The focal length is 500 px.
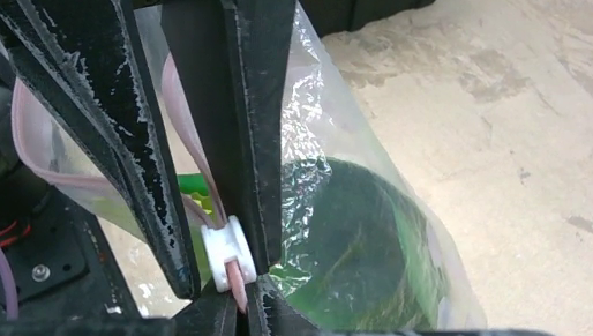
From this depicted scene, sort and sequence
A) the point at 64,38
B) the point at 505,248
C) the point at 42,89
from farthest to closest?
the point at 505,248 → the point at 42,89 → the point at 64,38

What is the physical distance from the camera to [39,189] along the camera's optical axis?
0.410m

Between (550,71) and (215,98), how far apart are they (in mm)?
589

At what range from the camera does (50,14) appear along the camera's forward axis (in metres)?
0.075

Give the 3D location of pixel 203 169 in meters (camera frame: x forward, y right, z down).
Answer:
(0.127, -0.024, 0.000)

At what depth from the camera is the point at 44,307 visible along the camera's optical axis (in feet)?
1.233

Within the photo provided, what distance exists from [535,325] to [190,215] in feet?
1.242

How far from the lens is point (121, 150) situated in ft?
0.305

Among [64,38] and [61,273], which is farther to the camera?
[61,273]

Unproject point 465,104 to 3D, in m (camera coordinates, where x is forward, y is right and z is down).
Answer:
(0.554, 0.179, -0.069)

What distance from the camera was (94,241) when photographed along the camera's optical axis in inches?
16.47

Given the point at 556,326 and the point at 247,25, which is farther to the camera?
the point at 556,326

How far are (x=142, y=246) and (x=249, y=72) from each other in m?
0.361

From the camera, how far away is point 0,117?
12.86 inches

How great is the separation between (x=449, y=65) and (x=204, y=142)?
1.713 feet

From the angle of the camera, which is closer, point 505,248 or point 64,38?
point 64,38

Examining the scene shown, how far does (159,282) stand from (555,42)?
541 millimetres

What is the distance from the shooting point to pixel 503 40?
627 millimetres

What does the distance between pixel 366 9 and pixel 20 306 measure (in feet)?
1.553

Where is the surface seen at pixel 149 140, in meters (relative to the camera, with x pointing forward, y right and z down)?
(0.094, -0.028, -0.005)

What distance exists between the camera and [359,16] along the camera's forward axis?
1.961ft

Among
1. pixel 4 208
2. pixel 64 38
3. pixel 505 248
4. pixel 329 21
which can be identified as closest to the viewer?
pixel 64 38

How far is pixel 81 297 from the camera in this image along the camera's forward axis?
1.266 ft
